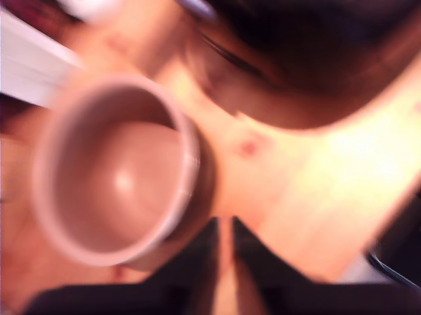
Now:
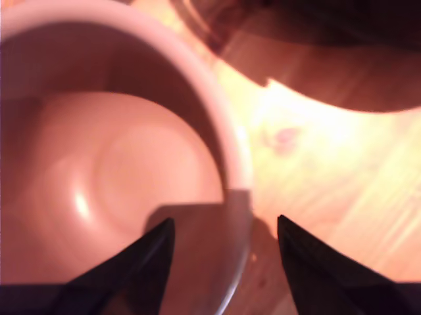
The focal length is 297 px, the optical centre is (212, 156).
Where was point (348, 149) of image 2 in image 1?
[285, 152]
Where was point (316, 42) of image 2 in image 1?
[266, 88]
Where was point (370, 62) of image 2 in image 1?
[298, 98]
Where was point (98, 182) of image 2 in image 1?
[136, 175]
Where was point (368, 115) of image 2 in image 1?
[297, 131]
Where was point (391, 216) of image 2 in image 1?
[312, 195]
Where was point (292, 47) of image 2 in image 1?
[251, 92]
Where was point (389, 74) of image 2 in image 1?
[309, 105]
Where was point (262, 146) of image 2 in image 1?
[233, 152]
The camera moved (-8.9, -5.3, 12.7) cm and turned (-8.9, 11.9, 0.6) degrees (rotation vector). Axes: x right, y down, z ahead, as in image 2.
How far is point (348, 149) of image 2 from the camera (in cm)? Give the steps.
Same point in image 1: (285, 152)
Lens distortion: small
Without the rotation = (285, 152) rotated by (8.9, -11.9, -0.6) degrees = (222, 106)
Shift in x = 222 − 348 = -126 px
Pixels from centre = 222 − 212 = 10 px
Depth = (focal length × move right − pixels from centre × move ahead) / shift = (297 × (-8.9) − 10 × 12.7) / (-126) = (-2643.3 − 127) / (-126) = -2770.3 / (-126) = 22.0 cm
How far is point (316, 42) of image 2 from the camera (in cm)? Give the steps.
Same point in image 1: (266, 88)
Lens distortion: small
Without the rotation = (266, 88) rotated by (8.9, -11.9, -0.6) degrees = (204, 38)
Shift in x = 204 − 316 = -112 px
Pixels from centre = 204 − 212 = -8 px
Depth = (focal length × move right − pixels from centre × move ahead) / shift = (297 × (-8.9) − (-8) × 12.7) / (-112) = (-2643.3 − (-101.6)) / (-112) = -2541.7 / (-112) = 22.7 cm
